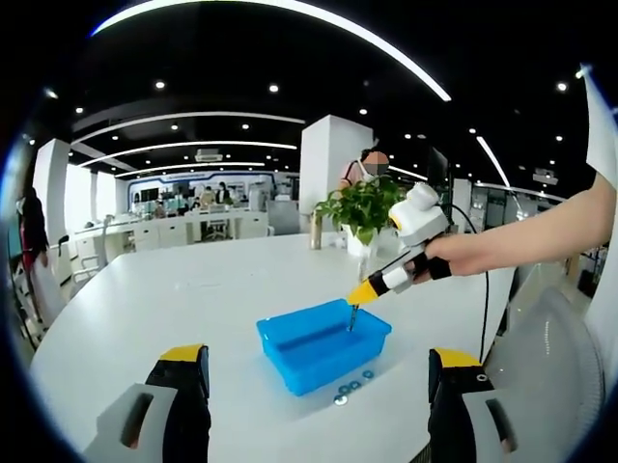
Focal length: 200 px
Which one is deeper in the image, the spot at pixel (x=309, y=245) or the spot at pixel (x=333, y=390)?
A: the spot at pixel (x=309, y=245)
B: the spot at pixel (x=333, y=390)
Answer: A
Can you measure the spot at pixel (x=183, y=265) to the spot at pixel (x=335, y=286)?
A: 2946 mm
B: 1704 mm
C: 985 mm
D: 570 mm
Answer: D
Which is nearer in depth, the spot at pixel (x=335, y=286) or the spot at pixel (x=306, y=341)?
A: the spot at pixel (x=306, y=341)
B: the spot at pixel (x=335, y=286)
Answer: A
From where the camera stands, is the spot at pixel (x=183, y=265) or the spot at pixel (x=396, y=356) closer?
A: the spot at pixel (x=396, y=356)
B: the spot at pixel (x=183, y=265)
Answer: A
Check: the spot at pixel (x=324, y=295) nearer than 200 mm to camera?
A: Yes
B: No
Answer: B
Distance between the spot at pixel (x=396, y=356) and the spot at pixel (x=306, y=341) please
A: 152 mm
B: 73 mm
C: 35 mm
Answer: A
